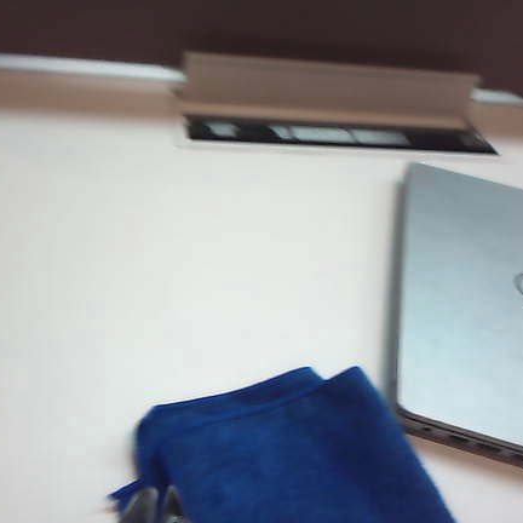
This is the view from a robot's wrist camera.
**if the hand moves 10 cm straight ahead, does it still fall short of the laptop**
yes

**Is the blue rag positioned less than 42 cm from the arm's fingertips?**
yes

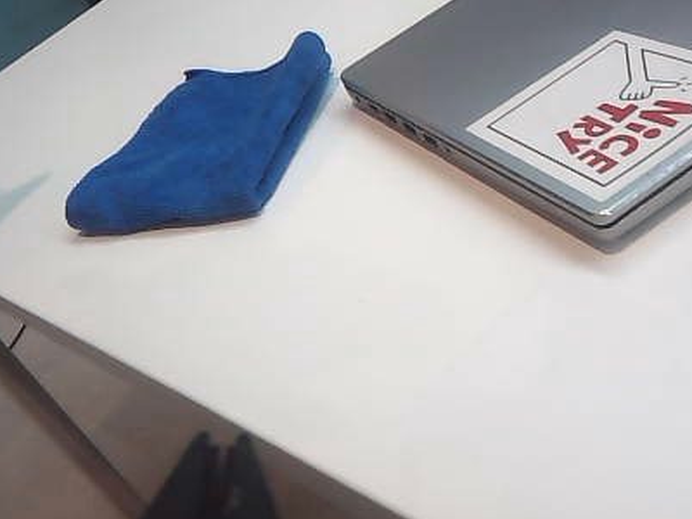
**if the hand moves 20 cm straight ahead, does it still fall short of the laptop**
yes

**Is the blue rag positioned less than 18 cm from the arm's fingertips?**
no

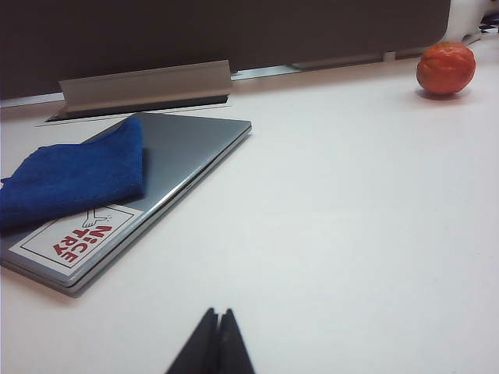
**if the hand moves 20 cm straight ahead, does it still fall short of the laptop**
yes

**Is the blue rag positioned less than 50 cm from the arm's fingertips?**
yes

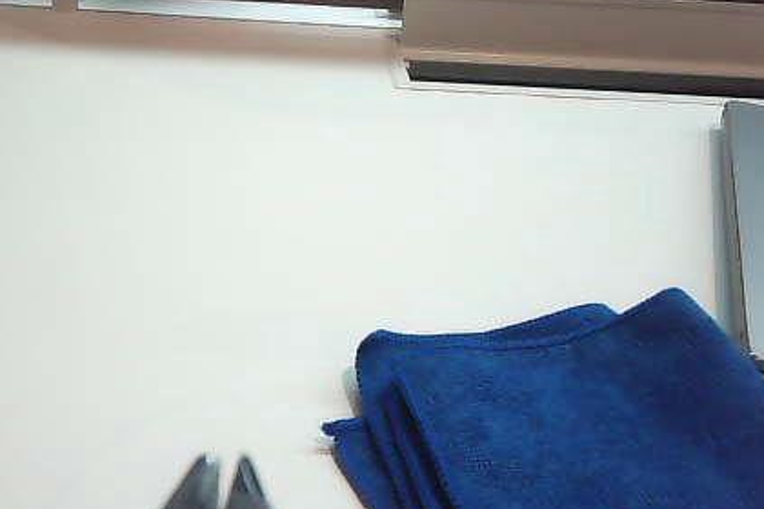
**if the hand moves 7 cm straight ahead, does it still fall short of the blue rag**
yes

